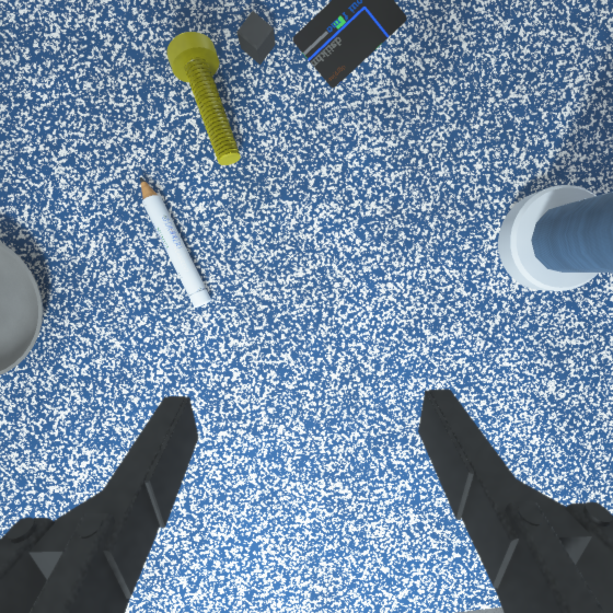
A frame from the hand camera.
is the bolt on the gripper's right side -> no
How far should the hand move laterally to line up with the marker? Reply in plain English. -> Roughly 11.1cm left for the marker.
Does pointing the jaws straight at the block require an upward or a downward shift in the gripper camera image? Reply in plain English. -> I'd say up.
